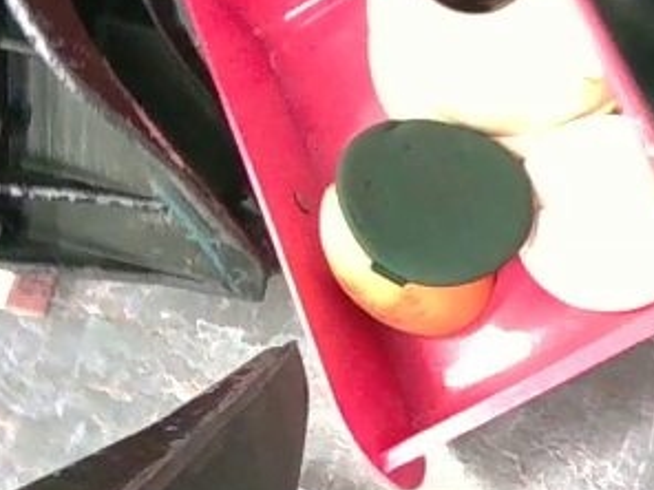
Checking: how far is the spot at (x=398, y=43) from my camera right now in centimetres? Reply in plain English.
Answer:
27.4 centimetres or so.
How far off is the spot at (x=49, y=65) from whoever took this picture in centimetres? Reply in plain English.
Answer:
25.4 centimetres or so.
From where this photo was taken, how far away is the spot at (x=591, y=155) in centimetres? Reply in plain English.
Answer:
Its depth is about 24.7 centimetres.
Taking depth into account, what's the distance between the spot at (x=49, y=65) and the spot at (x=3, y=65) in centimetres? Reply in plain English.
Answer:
Somewhere around 1.8 centimetres.
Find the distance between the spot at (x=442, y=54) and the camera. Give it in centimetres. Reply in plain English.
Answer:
26.3 centimetres, roughly.
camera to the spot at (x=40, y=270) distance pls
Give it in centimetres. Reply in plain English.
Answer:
That's 27.8 centimetres.
